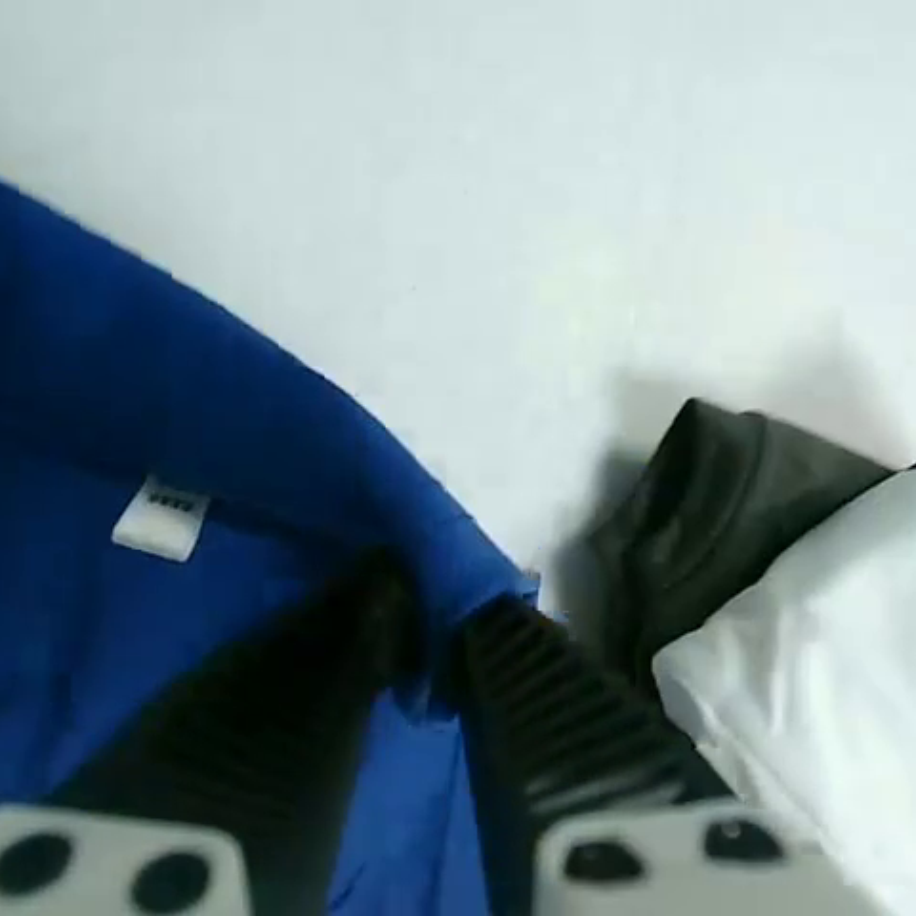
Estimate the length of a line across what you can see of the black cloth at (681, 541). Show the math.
Actual span ~ 7.8 cm
Endpoints: (605, 616), (797, 428)
Apparent span = sqrt((797 - 605)**2 + (616 - 428)**2) = 269 px
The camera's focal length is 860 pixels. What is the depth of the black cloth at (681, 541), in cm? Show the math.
Distance from the camera = focal length * actual span / apparent span = 860 * 7.8 / 269 = 24.9 cm
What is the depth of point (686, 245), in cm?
28.9
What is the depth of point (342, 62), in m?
0.280
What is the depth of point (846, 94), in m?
0.305
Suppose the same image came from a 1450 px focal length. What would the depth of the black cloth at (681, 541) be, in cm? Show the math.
Distance from the camera = focal length * actual span / apparent span = 1450 * 7.8 / 269 = 42.0 cm
